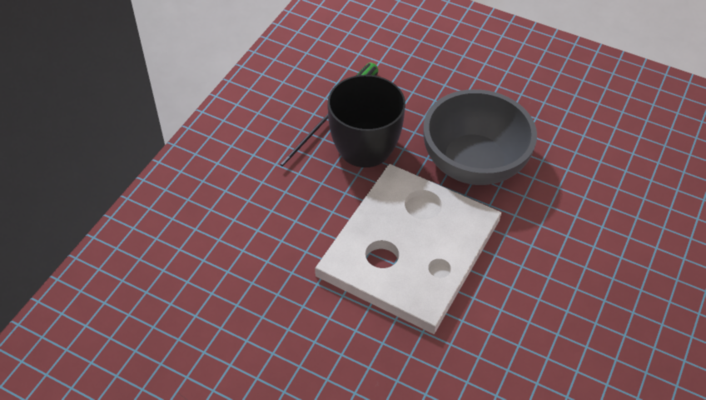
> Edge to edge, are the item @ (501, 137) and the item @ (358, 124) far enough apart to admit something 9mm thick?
Yes
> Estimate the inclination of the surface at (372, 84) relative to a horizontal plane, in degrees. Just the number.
89
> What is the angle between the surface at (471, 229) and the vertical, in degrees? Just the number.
90
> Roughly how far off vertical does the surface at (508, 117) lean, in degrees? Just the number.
18
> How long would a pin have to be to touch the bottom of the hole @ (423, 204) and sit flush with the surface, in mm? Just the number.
7
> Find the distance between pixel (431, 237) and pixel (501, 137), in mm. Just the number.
121
